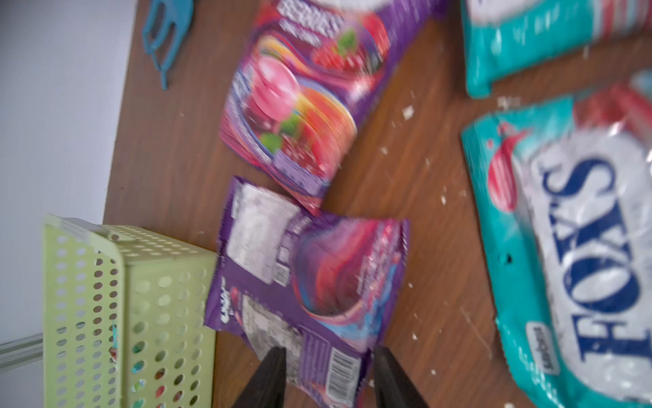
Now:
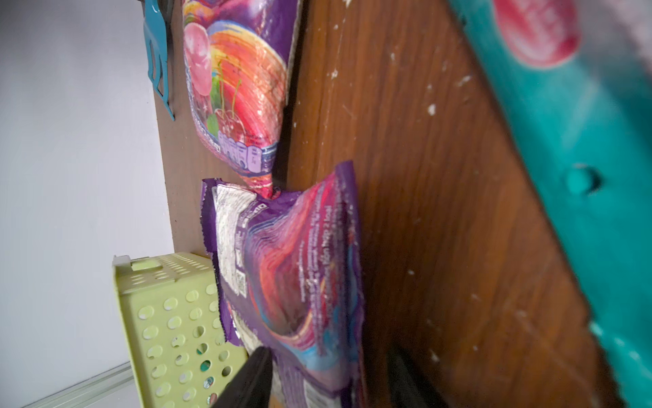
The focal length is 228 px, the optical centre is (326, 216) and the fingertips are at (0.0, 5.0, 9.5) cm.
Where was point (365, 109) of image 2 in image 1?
[402, 182]
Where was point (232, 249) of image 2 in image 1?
[274, 246]
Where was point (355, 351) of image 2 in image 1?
[377, 329]
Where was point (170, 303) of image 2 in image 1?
[164, 281]
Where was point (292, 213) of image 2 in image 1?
[341, 232]
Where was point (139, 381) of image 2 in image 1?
[123, 354]
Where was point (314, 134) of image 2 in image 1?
[357, 180]
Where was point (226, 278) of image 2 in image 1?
[248, 267]
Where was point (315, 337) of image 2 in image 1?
[359, 317]
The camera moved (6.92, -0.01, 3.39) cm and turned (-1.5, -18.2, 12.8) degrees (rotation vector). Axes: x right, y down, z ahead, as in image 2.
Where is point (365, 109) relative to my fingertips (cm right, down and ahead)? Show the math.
Same point in image 1: (402, 182)
Lens distortion: small
Without the rotation = (402, 182) rotated by (1.5, 18.2, -12.8) degrees = (483, 141)
Shift in x = 483 − 365 = 118 px
Pixels from centre = 483 − 326 = 157 px
Depth = (focal length × move right − pixels from centre × move ahead) ÷ shift = (228 × 6.92 − 157 × 3.39) ÷ 118 = (1577.76 − 532.23) ÷ 118 = 1045.53 ÷ 118 = 8.9 cm
Right of the camera ≈ 1.5 cm
Down from the camera ≈ -3.9 cm
From the fingertips = (right, down, depth) − fingertips = (1.5, -3.9, 8.9) − (0.0, 5.0, 9.5) = (1.5, -8.9, -0.6) cm
Would the fingertips close on that exact spot? no
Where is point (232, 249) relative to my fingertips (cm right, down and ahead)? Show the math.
Same point in image 1: (274, 246)
Lens distortion: small
Without the rotation = (274, 246) rotated by (1.5, 18.2, -12.8) degrees = (354, 242)
Shift in x = 354 − 232 = 122 px
Pixels from centre = 354 − 326 = 28 px
Depth = (focal length × move right − pixels from centre × move ahead) ÷ shift = (228 × 6.92 − 28 × 3.39) ÷ 122 = (1577.76 − 94.92) ÷ 122 = 1482.84 ÷ 122 = 12.2 cm
Right of the camera ≈ -5.0 cm
Down from the camera ≈ 1.6 cm
From the fingertips = (right, down, depth) − fingertips = (-5.0, 1.6, 12.2) − (0.0, 5.0, 9.5) = (-5.0, -3.4, 2.7) cm
Would the fingertips close on that exact spot? no
